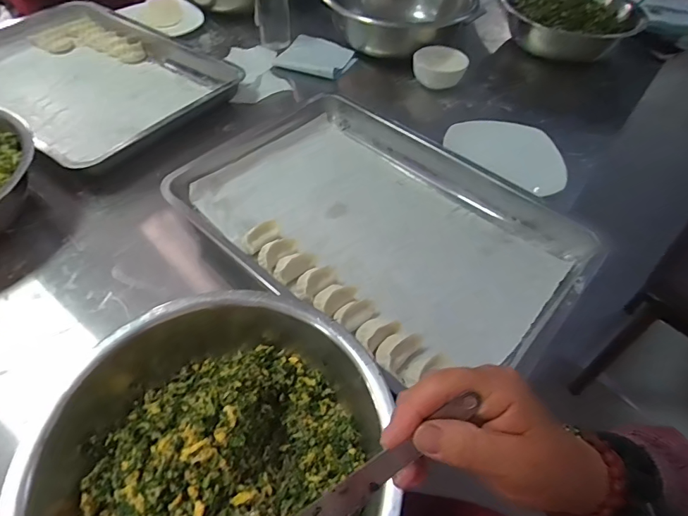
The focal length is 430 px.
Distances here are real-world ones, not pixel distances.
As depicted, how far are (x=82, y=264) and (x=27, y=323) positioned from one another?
0.090 meters

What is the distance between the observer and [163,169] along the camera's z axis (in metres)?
0.670

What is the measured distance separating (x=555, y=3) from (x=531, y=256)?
25.83 inches

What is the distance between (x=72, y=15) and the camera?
927 millimetres

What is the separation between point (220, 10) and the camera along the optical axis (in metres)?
1.018

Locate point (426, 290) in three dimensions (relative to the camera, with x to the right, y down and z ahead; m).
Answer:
(0.097, 0.039, 0.505)

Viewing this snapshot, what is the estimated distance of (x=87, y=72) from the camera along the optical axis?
0.827 m

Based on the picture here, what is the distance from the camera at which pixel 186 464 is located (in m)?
0.325

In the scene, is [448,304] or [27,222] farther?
[27,222]

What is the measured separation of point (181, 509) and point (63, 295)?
32.7 cm

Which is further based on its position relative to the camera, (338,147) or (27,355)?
(338,147)

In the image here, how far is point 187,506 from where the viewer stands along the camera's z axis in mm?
309

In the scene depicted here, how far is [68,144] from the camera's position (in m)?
0.683

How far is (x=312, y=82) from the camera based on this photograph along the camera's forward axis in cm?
91.1

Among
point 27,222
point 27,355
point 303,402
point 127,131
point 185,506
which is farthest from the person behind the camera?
point 127,131

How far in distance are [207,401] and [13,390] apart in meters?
0.233

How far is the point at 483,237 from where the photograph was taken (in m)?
0.599

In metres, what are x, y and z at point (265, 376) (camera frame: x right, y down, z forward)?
(-0.075, 0.113, 0.405)

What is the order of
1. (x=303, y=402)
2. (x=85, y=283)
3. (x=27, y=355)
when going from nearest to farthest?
(x=303, y=402) → (x=27, y=355) → (x=85, y=283)

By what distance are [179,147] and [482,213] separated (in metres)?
0.497

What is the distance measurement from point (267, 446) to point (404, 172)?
0.461m

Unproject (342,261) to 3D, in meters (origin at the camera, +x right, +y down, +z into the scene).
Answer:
(-0.001, 0.005, 0.558)

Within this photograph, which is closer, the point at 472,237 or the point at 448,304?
the point at 448,304
